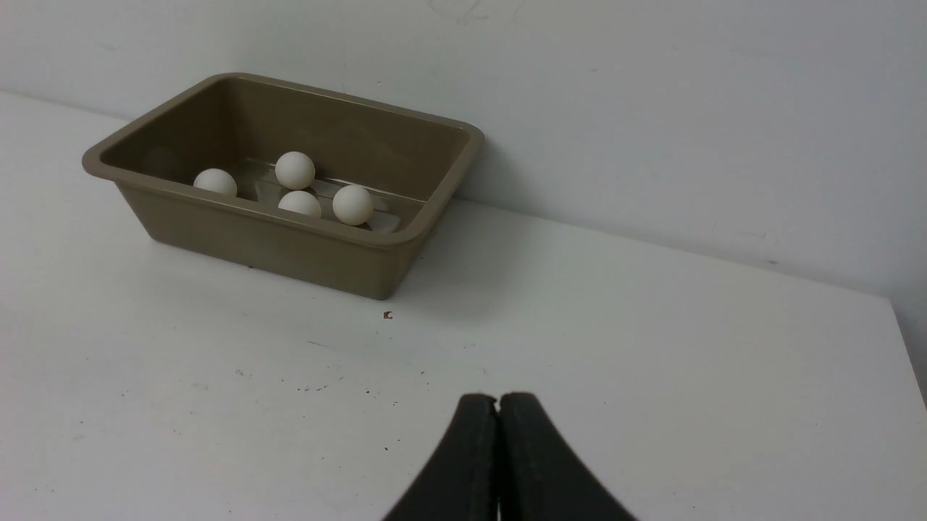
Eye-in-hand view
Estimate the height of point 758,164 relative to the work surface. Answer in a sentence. It's 10.9 centimeters up.
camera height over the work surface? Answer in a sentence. The camera is at 39.2 centimeters.
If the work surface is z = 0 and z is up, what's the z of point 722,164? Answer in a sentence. It's 10.1 centimeters up.
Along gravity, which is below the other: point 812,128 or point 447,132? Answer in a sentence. Point 447,132 is lower.
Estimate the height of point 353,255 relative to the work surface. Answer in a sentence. It's 6.1 centimeters up.
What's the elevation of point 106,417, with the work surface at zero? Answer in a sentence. Its height is 0.0 centimeters.
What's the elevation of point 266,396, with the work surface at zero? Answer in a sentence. It's 0.0 centimeters up.
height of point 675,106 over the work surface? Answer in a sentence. It's 14.8 centimeters up.
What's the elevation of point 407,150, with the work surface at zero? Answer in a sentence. Its height is 5.7 centimeters.
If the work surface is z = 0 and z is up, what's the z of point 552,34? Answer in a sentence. It's 19.2 centimeters up.
